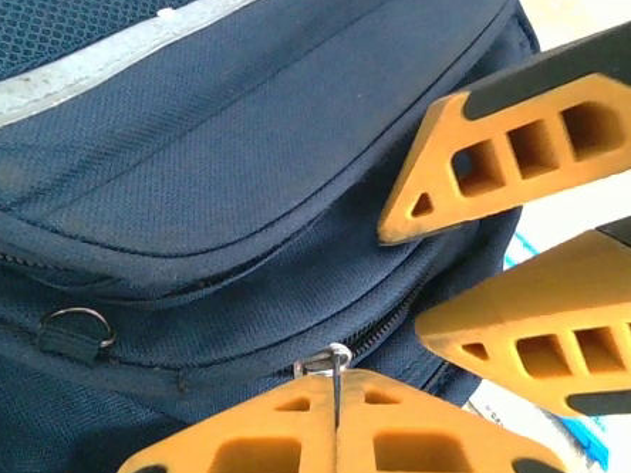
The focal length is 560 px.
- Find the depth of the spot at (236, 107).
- About 5.0 inches.
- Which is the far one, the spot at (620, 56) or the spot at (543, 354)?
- The spot at (543, 354).
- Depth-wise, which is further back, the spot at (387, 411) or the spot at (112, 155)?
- The spot at (112, 155).
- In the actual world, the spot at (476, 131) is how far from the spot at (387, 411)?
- About 2.1 inches.
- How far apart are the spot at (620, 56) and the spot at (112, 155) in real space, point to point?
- About 3.7 inches.
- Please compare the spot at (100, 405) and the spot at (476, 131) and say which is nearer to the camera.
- The spot at (476, 131).
